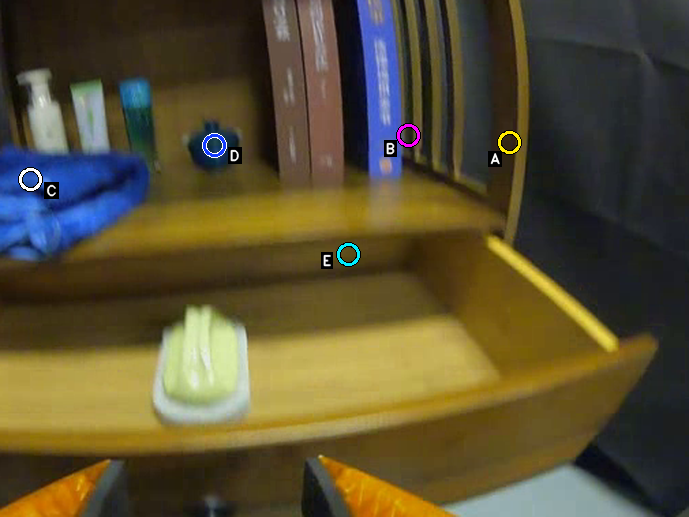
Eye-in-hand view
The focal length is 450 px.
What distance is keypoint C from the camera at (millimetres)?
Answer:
301
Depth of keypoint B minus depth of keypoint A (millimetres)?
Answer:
199
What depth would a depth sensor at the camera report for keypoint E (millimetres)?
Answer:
493
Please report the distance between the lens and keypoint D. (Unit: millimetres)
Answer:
503
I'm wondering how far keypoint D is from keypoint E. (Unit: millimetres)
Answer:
216
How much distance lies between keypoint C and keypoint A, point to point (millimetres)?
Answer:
405
